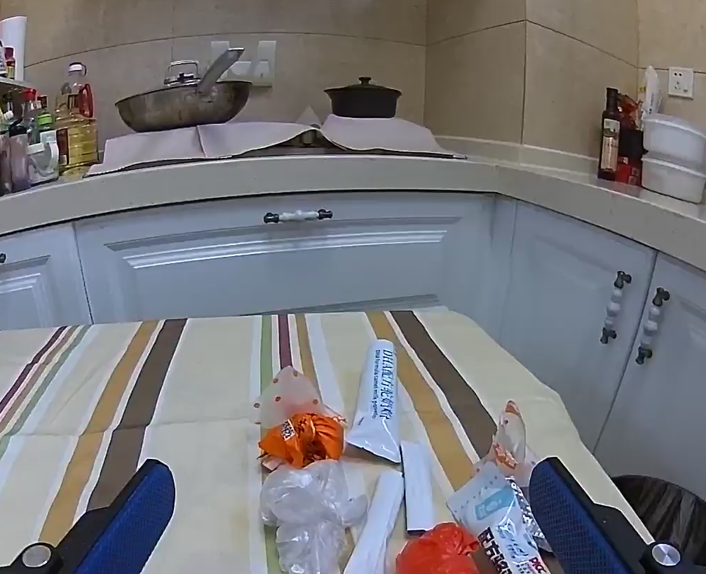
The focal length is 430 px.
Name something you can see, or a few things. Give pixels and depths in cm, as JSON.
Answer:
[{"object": "white tube", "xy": [377, 403], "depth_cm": 32.6}, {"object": "striped table", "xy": [23, 424], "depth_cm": 30.0}]

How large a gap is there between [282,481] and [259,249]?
0.560 meters

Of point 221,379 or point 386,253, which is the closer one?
point 221,379

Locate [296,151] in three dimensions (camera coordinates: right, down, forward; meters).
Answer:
(-0.101, -0.247, 0.755)

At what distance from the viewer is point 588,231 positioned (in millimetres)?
635

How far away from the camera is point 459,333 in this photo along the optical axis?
49.9 cm

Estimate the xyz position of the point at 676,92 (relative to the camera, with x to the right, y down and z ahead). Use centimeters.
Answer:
(86.9, -56.8, 84.9)

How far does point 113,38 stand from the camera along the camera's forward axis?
0.947 metres

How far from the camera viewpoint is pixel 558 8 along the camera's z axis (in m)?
0.825

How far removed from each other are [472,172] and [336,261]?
0.318 m

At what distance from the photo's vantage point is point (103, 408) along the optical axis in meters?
0.334

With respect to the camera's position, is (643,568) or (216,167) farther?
(216,167)

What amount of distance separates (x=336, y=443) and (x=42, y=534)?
219mm

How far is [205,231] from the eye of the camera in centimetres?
70.4

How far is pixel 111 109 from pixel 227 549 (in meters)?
1.217

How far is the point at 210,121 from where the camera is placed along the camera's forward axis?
32.87 inches

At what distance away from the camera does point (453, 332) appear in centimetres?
49.8

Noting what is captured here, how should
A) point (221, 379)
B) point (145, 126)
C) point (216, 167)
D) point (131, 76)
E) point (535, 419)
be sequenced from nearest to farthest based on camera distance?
point (535, 419), point (221, 379), point (216, 167), point (145, 126), point (131, 76)
